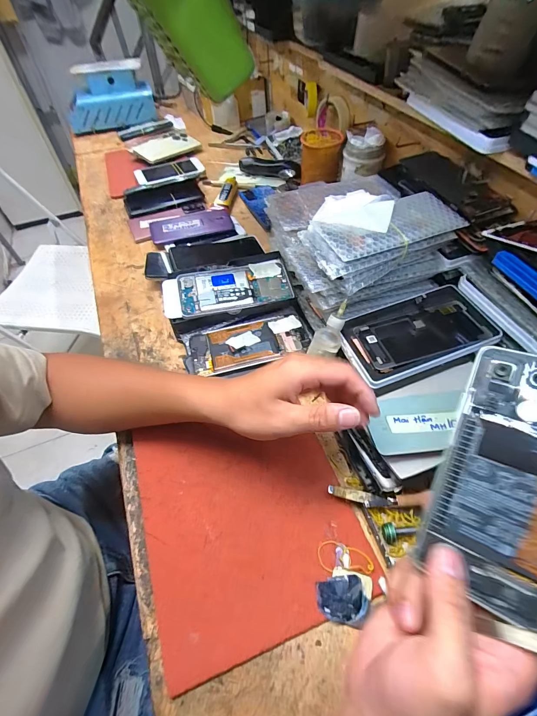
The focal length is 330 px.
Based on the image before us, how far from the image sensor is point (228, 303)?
0.450 metres

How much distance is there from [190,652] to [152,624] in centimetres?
4.0

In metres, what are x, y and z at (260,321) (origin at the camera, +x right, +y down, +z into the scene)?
(-0.011, -0.051, 0.462)

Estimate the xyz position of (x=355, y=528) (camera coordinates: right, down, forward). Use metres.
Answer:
(0.086, 0.168, 0.322)

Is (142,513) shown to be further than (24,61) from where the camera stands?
No

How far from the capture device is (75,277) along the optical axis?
3.301 ft

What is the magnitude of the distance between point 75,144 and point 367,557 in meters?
1.072

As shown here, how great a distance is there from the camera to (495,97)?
341 mm

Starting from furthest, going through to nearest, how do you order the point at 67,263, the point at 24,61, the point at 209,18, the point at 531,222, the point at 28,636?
the point at 24,61, the point at 67,263, the point at 531,222, the point at 209,18, the point at 28,636

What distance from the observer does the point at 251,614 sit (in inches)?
11.05

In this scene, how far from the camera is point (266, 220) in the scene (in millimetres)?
648

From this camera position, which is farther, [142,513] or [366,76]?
[366,76]

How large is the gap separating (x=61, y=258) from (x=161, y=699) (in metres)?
1.120

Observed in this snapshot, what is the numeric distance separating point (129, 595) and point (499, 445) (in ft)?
1.518

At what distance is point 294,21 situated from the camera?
0.622 metres

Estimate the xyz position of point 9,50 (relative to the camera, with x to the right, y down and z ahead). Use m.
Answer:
(-1.098, -1.304, 1.385)

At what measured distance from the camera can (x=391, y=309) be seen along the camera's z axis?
1.400 ft

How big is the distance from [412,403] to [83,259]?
1068 mm

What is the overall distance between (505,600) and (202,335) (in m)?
0.386

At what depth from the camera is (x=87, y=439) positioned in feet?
3.608

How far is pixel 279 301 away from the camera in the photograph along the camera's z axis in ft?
1.514

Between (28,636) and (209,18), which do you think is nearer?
(28,636)

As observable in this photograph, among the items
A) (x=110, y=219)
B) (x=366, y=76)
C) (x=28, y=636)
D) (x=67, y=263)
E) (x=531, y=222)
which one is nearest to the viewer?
(x=28, y=636)
